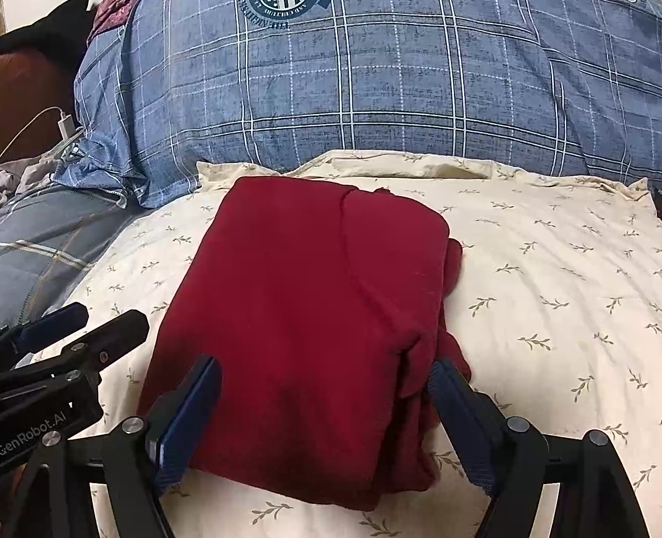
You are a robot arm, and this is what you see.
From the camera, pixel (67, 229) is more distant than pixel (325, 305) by 8.8 in.
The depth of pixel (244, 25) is 14.5 in.
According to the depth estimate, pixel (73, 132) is 20.4 in from the camera.
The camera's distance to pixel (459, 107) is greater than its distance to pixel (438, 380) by 10.2 in.
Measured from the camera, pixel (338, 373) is 5.5 in away.
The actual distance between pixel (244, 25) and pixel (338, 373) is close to 19.8 in.
